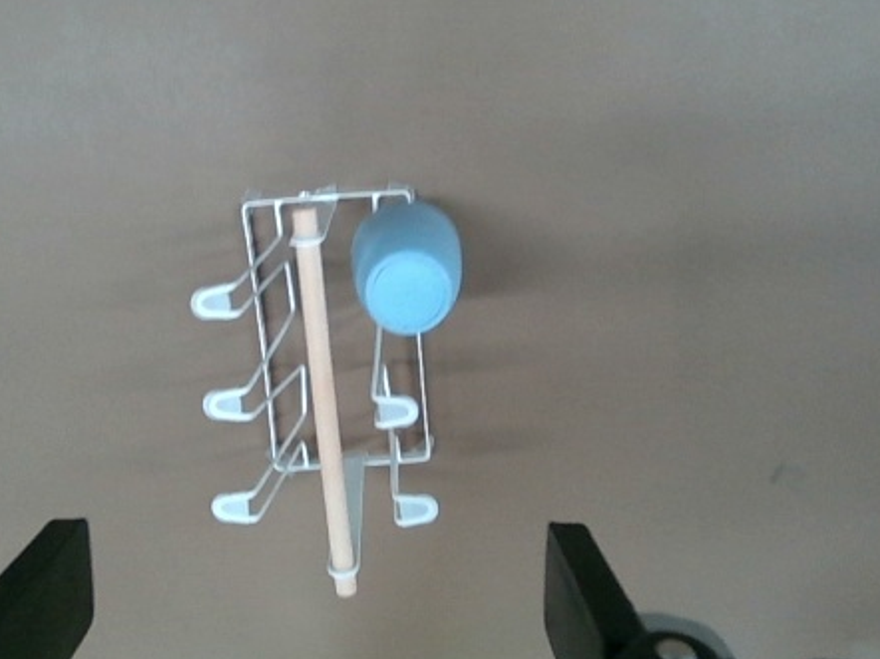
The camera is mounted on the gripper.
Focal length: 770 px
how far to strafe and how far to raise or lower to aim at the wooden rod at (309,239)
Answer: Slide 23 millimetres to the left and 59 millimetres up.
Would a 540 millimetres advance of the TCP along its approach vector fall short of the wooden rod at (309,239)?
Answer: No.
